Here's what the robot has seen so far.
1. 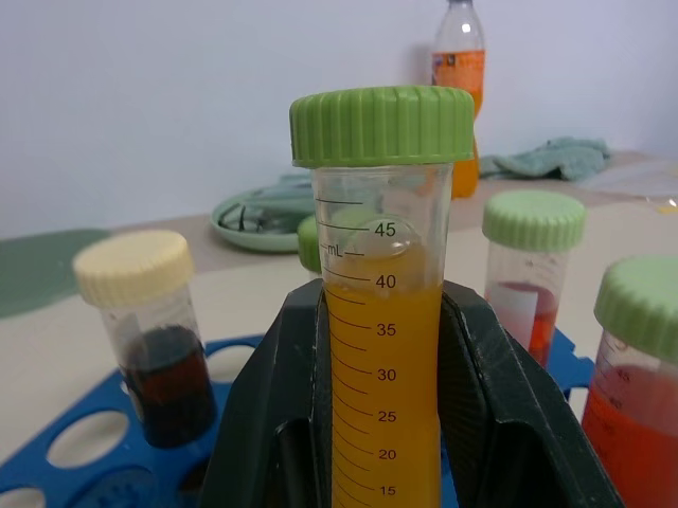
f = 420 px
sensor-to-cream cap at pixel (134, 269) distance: 14 centimeters.
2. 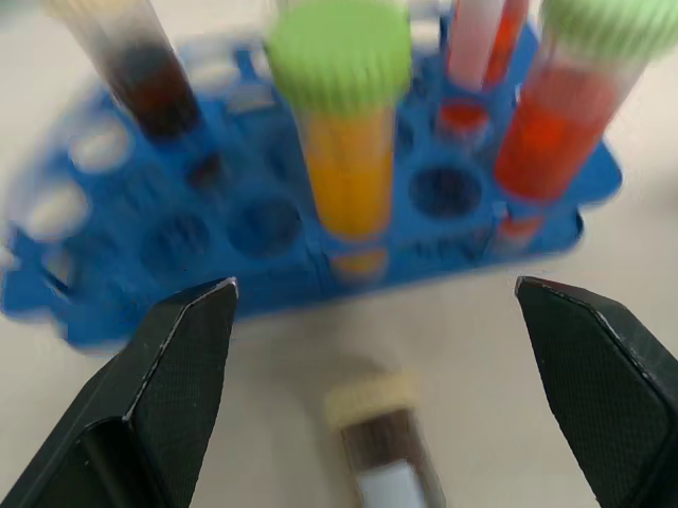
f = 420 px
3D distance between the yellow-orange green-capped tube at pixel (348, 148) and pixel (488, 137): 9 centimeters.
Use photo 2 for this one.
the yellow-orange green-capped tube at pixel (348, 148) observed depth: 12 centimeters.
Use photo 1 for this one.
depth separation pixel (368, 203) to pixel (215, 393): 11 centimeters.
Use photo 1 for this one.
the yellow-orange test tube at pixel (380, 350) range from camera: 8 centimeters.
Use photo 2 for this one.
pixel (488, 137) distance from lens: 18 centimeters.
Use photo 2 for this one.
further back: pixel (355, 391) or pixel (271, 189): Pixel (271, 189).
